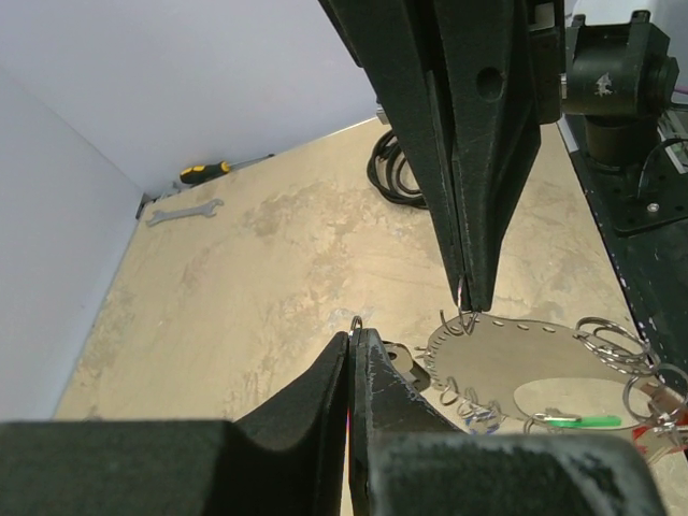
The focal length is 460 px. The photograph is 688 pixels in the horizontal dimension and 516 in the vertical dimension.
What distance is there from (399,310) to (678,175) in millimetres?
296

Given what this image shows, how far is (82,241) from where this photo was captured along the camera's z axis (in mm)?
796

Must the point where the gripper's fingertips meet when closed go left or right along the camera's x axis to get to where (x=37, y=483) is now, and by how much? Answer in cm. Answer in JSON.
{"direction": "left", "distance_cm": 2.5}

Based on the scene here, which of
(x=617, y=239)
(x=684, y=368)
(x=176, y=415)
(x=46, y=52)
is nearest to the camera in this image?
(x=684, y=368)

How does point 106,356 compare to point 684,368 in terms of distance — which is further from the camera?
point 106,356

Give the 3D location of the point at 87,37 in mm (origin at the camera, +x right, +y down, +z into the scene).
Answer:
(-373, -324, 707)

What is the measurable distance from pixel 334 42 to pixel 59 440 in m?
0.73

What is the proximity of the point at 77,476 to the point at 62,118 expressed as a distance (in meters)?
0.95

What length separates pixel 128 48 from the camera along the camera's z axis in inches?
28.24

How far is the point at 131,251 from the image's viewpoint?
815 mm

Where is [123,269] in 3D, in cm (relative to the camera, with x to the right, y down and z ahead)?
(-36.2, 1.9, 79.1)

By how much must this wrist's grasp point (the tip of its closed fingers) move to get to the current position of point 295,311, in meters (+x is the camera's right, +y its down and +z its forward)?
(-0.060, 0.037, 0.399)

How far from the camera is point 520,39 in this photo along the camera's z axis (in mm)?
138

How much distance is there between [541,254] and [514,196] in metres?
0.29

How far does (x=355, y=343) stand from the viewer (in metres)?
0.14

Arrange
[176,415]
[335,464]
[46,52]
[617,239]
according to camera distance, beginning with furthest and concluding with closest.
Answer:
[46,52] → [176,415] → [617,239] → [335,464]

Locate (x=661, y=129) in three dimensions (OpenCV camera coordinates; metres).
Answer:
(0.323, -0.131, 0.441)

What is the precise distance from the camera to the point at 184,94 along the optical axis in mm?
770

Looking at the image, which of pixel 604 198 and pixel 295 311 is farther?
pixel 295 311

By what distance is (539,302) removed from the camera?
1.341 feet

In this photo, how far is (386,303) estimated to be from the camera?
1.612 ft

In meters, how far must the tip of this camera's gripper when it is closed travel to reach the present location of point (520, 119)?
0.10

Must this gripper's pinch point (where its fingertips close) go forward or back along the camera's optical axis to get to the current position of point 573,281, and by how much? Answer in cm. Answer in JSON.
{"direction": "forward", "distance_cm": 25.7}

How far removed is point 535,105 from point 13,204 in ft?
2.55

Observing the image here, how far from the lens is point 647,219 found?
39.4 centimetres

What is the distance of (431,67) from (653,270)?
1.118ft
